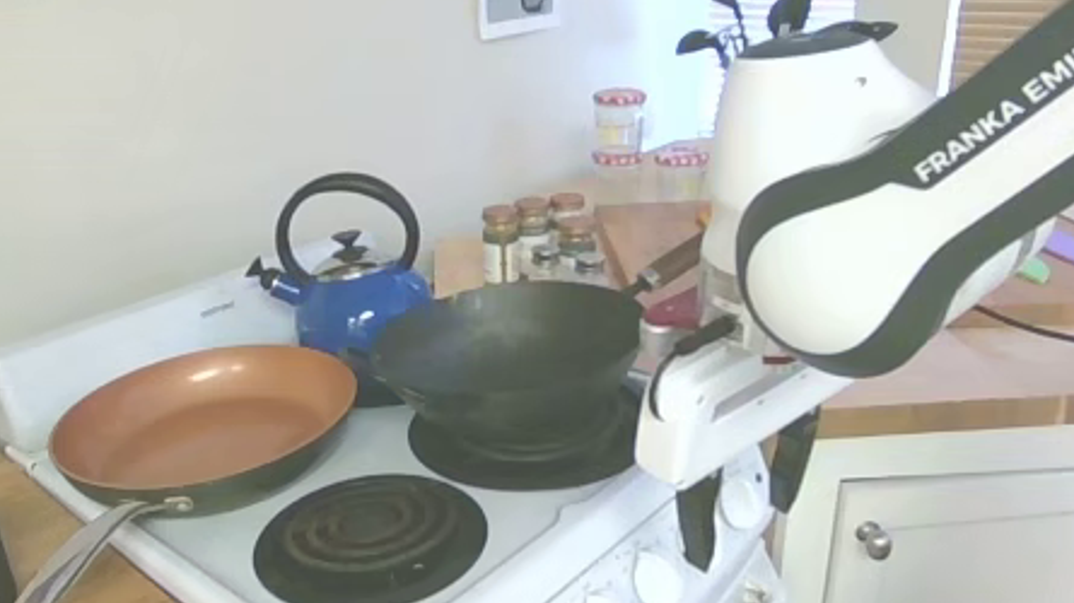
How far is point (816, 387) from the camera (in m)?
0.63
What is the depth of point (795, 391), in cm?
61.6
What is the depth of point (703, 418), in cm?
56.2
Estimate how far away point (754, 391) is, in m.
0.59
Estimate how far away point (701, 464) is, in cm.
57.8
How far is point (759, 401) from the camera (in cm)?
59.4
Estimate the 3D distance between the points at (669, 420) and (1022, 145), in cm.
25.5
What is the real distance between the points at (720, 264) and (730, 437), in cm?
11.1
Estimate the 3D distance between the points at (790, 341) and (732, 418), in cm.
15.3
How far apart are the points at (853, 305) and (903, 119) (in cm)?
12.9
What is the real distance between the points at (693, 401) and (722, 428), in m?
0.04
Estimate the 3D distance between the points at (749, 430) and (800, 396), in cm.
5.2
